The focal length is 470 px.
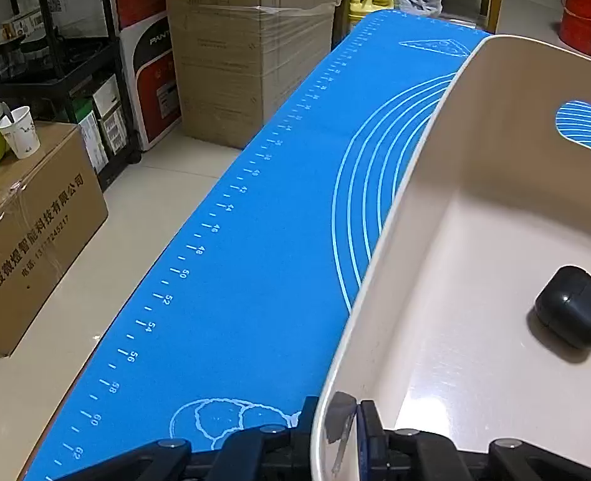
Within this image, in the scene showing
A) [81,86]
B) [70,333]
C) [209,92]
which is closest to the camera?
[70,333]

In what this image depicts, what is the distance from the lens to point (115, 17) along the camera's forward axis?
83.6 centimetres

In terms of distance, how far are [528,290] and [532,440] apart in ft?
0.313

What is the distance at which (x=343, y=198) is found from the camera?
306 millimetres

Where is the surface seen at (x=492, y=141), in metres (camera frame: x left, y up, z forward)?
(-0.127, 0.068, 0.282)

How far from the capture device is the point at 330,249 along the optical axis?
0.275 m

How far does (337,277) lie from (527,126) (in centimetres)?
15.9

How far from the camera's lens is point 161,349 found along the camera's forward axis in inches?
8.97

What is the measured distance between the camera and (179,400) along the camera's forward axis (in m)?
0.208

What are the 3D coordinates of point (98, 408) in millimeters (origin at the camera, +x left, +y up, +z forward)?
(99, -79, 205)

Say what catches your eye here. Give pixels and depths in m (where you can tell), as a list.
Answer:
- black case [573,314]: 0.213 m
- beige bin [466,96]

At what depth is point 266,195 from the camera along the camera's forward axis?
308 millimetres

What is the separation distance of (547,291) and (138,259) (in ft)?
2.543

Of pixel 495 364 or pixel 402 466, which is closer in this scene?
pixel 402 466

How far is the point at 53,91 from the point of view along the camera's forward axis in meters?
0.774

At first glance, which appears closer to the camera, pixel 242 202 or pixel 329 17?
pixel 242 202

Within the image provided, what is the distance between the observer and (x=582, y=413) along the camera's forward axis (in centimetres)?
19.5

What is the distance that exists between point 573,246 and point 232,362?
23.4 centimetres
